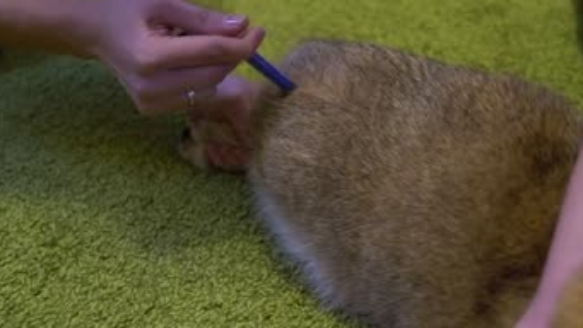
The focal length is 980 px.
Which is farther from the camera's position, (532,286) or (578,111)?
(578,111)

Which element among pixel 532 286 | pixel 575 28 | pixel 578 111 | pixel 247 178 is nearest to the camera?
pixel 532 286

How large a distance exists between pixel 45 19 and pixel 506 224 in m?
0.52

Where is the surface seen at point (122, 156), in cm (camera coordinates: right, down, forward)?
(-19, -1, 109)

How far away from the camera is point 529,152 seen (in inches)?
30.0

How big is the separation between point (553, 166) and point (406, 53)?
228 millimetres

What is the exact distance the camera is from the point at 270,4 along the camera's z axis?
137cm

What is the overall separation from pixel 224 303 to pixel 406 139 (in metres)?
0.23

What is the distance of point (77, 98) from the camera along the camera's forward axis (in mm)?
1190

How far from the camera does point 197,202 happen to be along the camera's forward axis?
1.03 m

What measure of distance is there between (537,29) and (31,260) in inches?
29.0

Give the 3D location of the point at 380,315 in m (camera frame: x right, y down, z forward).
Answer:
(0.08, 0.13, 0.83)

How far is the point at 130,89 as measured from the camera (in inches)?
36.6

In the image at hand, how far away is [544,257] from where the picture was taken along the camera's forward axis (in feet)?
2.31

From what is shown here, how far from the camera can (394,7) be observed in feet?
4.47

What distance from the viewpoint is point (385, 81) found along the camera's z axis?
0.88 metres

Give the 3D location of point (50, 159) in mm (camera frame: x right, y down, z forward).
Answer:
(-263, -5, 1085)

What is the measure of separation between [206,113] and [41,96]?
259 mm

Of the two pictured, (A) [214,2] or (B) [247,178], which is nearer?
(B) [247,178]

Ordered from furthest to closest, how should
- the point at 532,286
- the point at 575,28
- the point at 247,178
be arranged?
the point at 575,28
the point at 247,178
the point at 532,286

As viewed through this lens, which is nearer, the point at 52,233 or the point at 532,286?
the point at 532,286

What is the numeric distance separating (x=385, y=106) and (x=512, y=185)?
0.51 ft

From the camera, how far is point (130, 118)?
115cm
